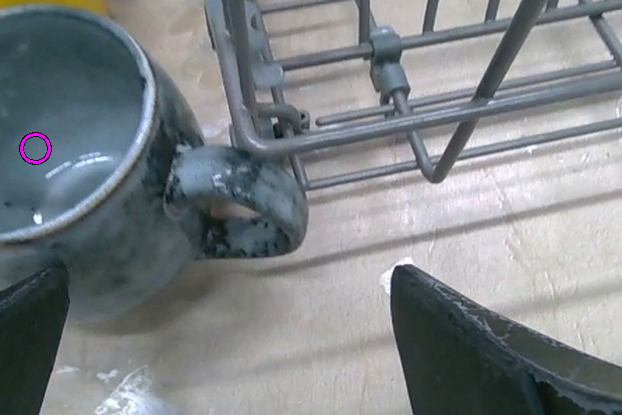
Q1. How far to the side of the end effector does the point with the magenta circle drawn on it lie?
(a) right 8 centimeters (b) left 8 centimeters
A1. b

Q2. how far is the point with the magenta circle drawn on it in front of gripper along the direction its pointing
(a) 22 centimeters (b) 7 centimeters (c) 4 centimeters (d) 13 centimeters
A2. b

